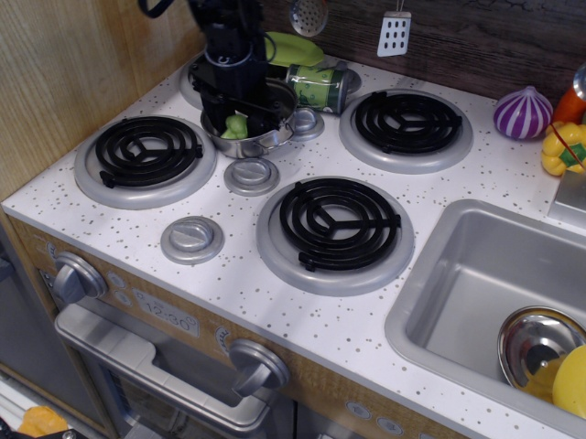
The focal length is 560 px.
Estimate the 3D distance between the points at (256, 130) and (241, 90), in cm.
4.2
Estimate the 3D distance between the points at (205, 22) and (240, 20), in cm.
2.7
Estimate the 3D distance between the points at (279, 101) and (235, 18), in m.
0.087
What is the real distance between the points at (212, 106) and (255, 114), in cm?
5.1
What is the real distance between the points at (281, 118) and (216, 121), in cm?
7.8
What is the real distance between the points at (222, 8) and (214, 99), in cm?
10.3
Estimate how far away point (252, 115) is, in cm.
51.1
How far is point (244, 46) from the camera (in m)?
0.466
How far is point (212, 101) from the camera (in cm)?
53.1
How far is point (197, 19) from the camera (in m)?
0.445
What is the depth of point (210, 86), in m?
0.525
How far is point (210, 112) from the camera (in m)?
0.545
